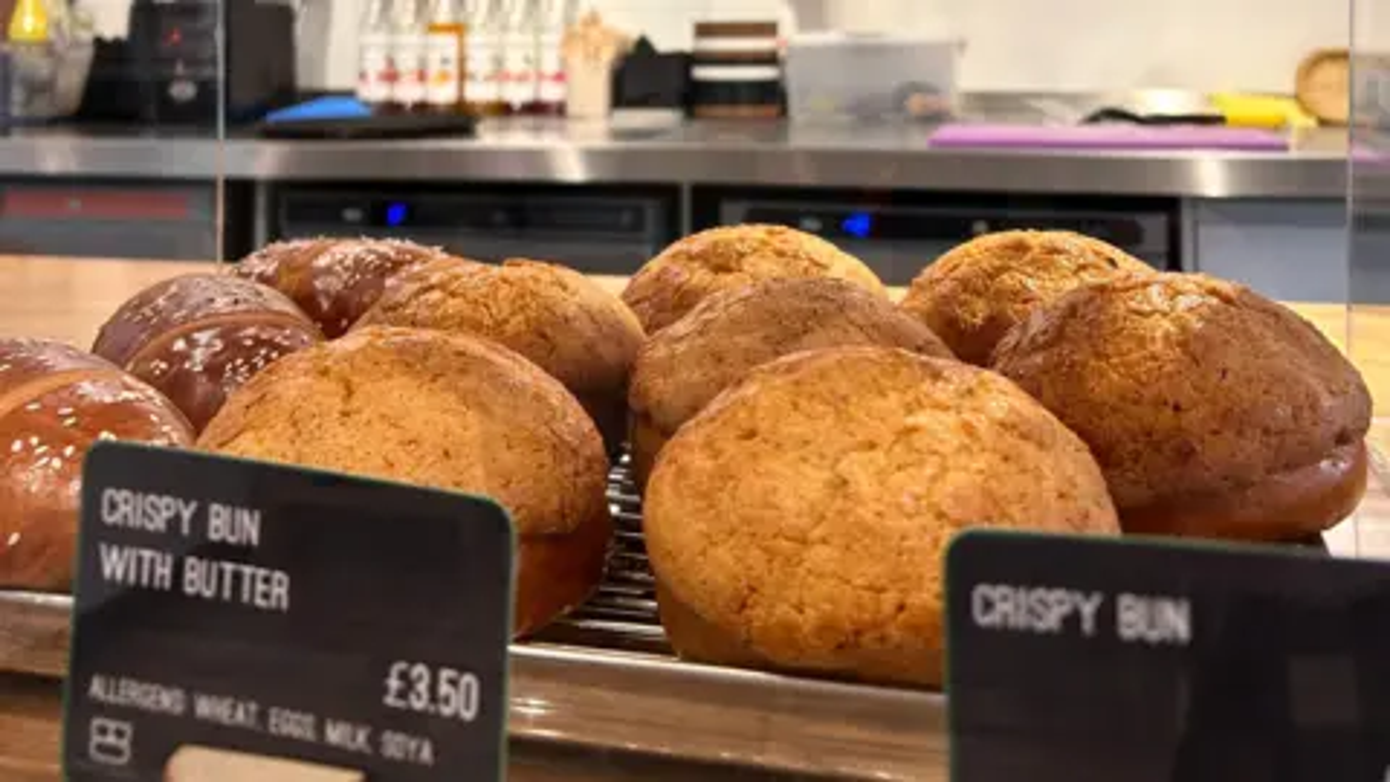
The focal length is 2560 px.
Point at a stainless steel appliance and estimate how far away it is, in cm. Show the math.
Location: (493, 221)
Edges: (273, 209), (673, 230)
Apparent span = √((673 − 273)² + (230 − 209)²) = 401 px
Physical span ≈ 54.5 cm
Depth = focal length × physical span / apparent span = 2560 × 54.5 / 401 = 347.9 cm
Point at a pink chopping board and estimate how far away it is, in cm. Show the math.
Location: (1107, 137)
Edges: (931, 137), (1287, 140)
Apparent span = √((1287 − 931)² + (140 − 137)²) = 356 px
Physical span ≈ 45.4 cm
Depth = focal length × physical span / apparent span = 2560 × 45.4 / 356 = 326.5 cm
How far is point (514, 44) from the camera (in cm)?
403.2
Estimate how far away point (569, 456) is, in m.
1.083
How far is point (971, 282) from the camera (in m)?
1.357
